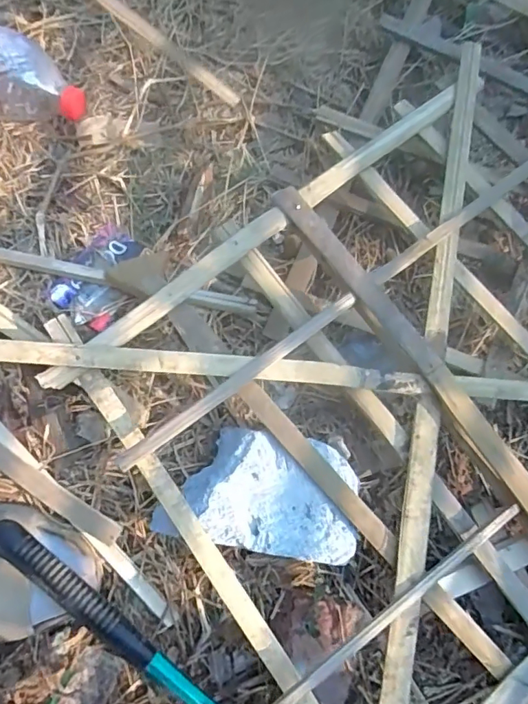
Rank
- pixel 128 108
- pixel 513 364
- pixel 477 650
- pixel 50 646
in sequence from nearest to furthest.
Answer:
pixel 477 650 → pixel 50 646 → pixel 513 364 → pixel 128 108

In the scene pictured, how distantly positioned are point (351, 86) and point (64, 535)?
589 mm

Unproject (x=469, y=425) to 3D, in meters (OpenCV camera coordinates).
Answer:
(0.175, 0.062, 0.428)

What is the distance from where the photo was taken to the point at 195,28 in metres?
0.61

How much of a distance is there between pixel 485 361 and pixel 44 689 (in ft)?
1.68

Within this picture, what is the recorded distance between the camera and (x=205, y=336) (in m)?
0.45

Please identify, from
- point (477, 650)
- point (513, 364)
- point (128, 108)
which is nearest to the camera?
point (477, 650)

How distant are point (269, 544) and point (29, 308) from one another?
1.069 feet

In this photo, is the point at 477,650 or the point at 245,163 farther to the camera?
the point at 245,163

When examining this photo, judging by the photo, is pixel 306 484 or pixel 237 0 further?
pixel 237 0

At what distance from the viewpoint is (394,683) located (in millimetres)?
381

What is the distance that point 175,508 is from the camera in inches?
16.23

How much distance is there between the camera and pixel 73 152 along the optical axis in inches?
22.29

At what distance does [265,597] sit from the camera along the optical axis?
0.47m

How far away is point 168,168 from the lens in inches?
22.77

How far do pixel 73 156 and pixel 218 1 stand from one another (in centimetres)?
26.9

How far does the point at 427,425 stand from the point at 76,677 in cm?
39.2

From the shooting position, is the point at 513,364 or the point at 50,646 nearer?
the point at 50,646

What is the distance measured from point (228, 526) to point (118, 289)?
0.26 meters

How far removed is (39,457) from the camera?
0.48 meters

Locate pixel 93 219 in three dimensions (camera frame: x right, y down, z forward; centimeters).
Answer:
(-18.6, -14.4, 54.7)

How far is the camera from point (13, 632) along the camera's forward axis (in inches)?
16.63

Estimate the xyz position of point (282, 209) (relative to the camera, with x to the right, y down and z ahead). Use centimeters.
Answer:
(1.7, -13.5, 47.7)
